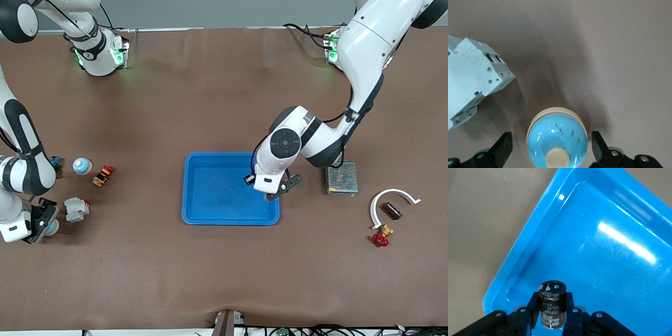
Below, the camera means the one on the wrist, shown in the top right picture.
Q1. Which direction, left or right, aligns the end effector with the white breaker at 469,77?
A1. Hmm, left.

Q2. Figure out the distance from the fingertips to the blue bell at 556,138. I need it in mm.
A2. I estimate 52 mm.

